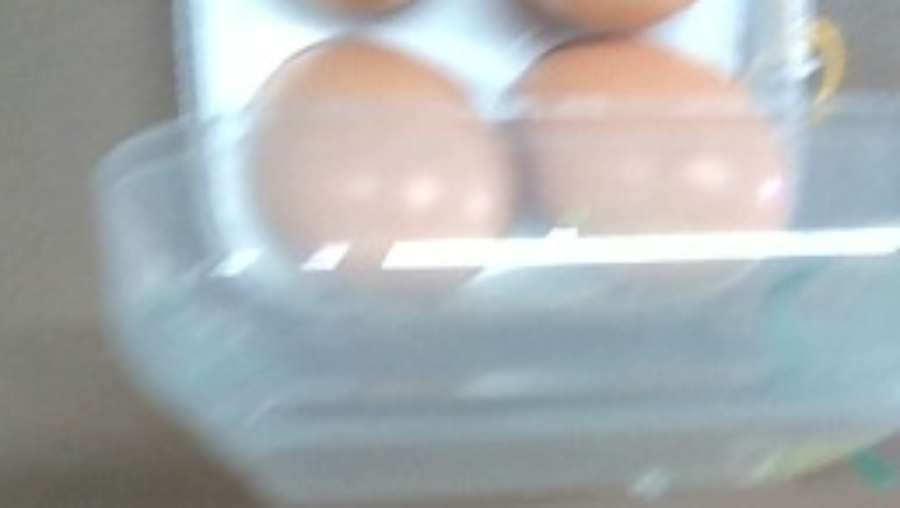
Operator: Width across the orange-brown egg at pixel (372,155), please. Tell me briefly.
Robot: 4.3cm wide.
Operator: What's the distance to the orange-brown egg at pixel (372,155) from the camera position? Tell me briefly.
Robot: About 21.8cm from the camera.
